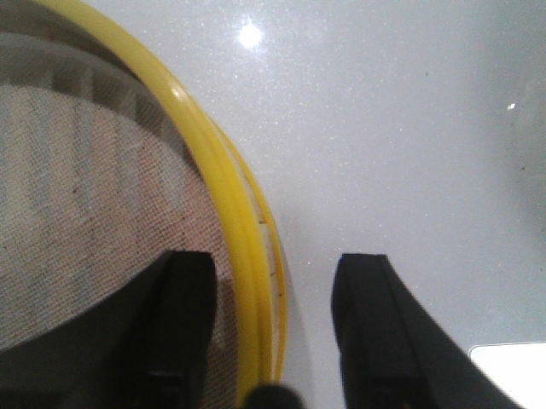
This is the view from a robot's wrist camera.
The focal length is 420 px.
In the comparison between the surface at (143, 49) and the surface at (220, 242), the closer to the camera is the surface at (143, 49).
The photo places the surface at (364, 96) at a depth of 17cm.
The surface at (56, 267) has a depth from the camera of 14cm.
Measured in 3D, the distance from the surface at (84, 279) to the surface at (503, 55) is 18cm.
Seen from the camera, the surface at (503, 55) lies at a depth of 17cm.
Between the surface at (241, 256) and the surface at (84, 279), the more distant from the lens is the surface at (84, 279).
